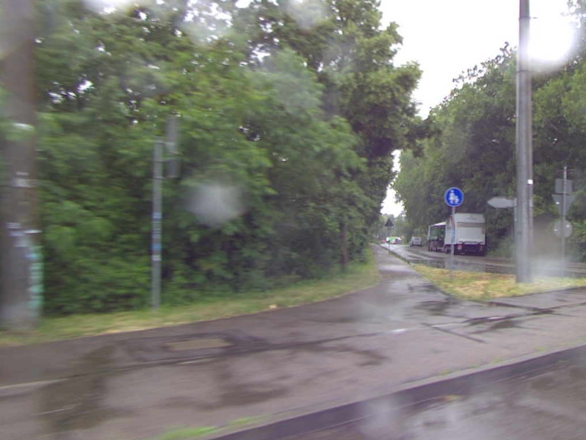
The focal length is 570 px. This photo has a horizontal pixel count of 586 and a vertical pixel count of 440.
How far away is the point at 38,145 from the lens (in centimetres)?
991

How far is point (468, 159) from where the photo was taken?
2035 inches

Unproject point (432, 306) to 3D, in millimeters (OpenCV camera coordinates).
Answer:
(2714, 1603, 10839)

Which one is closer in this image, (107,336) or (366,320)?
(107,336)

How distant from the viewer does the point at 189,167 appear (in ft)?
43.2

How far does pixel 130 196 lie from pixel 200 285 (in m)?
2.14

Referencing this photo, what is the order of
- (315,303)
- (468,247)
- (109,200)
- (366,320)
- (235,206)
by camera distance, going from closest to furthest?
(366,320) < (109,200) < (315,303) < (235,206) < (468,247)

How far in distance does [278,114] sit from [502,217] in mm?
33403

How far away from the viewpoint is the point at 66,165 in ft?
36.7

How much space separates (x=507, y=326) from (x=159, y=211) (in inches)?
233

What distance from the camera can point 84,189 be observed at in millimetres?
10529

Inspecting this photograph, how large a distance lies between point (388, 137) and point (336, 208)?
645 centimetres

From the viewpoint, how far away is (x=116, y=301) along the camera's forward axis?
1067 centimetres

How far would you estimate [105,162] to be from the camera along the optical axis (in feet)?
37.5

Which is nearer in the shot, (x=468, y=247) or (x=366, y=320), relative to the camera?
(x=366, y=320)

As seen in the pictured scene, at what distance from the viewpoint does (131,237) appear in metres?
11.0

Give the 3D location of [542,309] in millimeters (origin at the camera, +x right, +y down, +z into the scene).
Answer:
(4690, 1619, 10274)

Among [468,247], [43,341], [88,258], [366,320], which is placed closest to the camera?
[43,341]

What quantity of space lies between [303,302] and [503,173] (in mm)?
33549

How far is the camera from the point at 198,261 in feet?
40.9

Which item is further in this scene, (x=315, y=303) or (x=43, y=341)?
(x=315, y=303)

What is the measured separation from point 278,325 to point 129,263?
348cm

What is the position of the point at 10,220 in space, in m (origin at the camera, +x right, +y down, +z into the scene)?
(-3.82, 0.01, 8.39)
